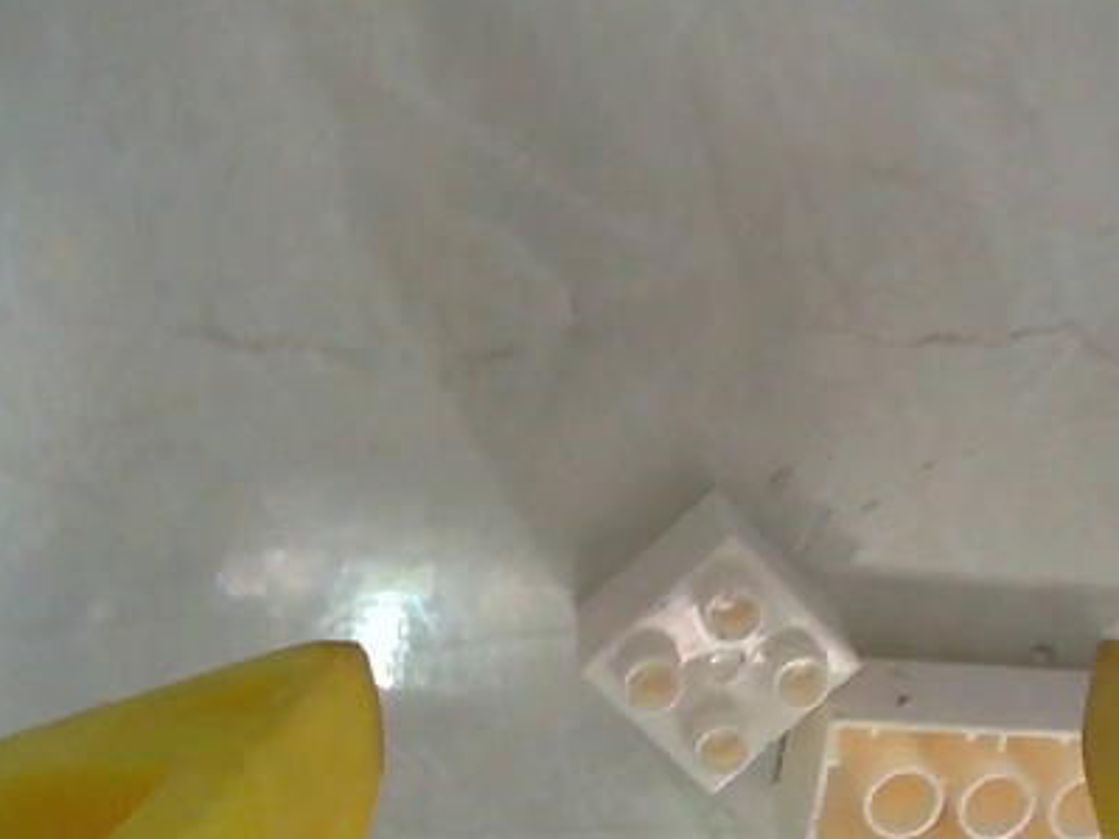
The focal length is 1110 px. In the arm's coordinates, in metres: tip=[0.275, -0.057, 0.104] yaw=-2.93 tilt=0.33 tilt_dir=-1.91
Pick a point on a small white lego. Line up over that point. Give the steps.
Small white lego: at (719, 638)
Going straight down, the gripper lands at: (629, 415)
Gap right in the image ≈ 0.010 m
Gap up in the image ≈ -0.029 m
Image right, in the arm's axes = (cos(yaw), sin(yaw)) = (cos(-2.93), sin(-2.93)) = (-0.978, -0.210)
Image up, in the arm's axes = (-sin(yaw), cos(yaw)) = (0.210, -0.978)
Move = gap right * image right + gap up * image up = 0.010 * (-0.978, -0.210) + (-0.029) * (0.210, -0.978) = (-0.016, 0.026) m
New position = tip + move = (0.275, -0.057) + (-0.016, 0.026) = (0.259, -0.031) m
Length of the move = sqrt((-0.016)^2 + 0.026^2) = 0.031 m
Lined up already (within 0.02 m)? 0.031 >= 0.02, so no
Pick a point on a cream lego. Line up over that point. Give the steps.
Cream lego: at (963, 809)
Going straight down, the gripper lands at: (629, 415)
Gap right in the image ≈ 0.050 m
Gap up in the image ≈ -0.063 m
Image right, in the arm's axes = (cos(yaw), sin(yaw)) = (cos(-2.93), sin(-2.93)) = (-0.978, -0.210)
Image up, in the arm's axes = (-sin(yaw), cos(yaw)) = (0.210, -0.978)
Move = gap right * image right + gap up * image up = 0.050 * (-0.978, -0.210) + (-0.063) * (0.210, -0.978) = (-0.062, 0.051) m
New position = tip + move = (0.275, -0.057) + (-0.062, 0.051) = (0.213, -0.006) m
Length of the move = sqrt((-0.062)^2 + 0.051^2) = 0.080 m
Lined up already (within 0.02 m)? 0.080 >= 0.02, so no
